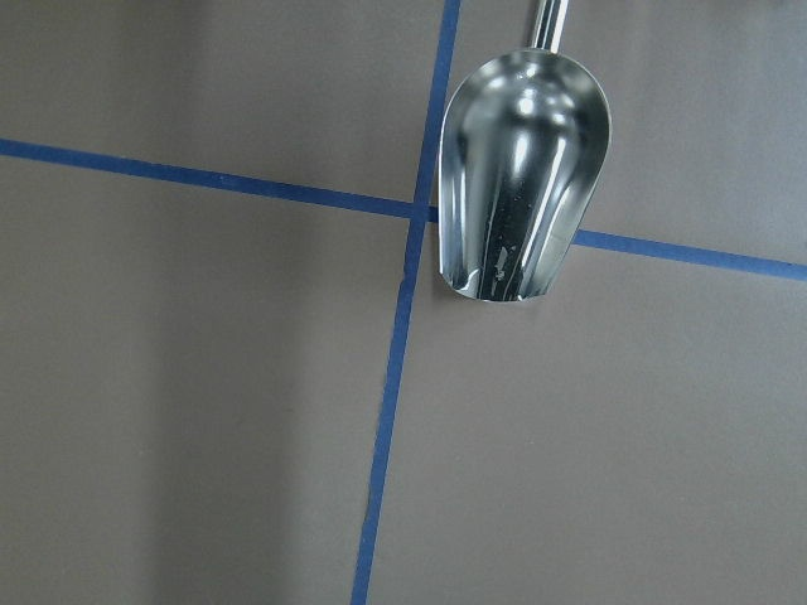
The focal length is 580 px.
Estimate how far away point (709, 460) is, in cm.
38.5
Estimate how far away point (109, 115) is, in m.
0.359
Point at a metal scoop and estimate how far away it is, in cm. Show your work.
Pixel: (521, 177)
Opposite edges: (442, 124), (598, 175)
Span in pixels = sqrt((598 - 442)**2 + (175 - 124)**2) = 164 px
Actual span ~ 9.5 cm
Distance from the camera = focal length * actual span / span in pixels = 580 * 9.5 / 164 = 33.6 cm
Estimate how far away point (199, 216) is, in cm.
36.4
